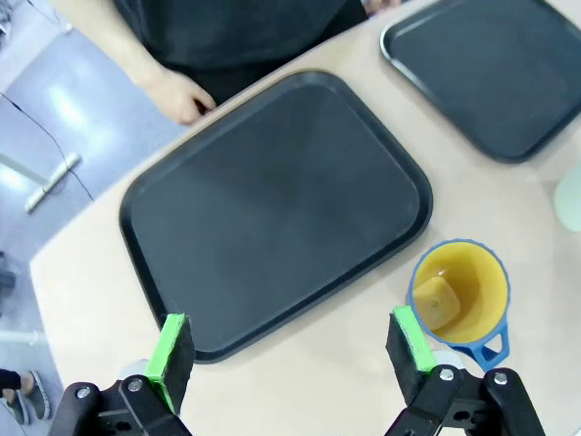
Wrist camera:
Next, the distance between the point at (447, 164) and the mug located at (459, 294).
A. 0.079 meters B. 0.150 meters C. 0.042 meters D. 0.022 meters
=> B.
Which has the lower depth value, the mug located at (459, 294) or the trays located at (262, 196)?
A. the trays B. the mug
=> B.
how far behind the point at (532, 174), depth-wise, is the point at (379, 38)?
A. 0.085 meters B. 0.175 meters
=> A.
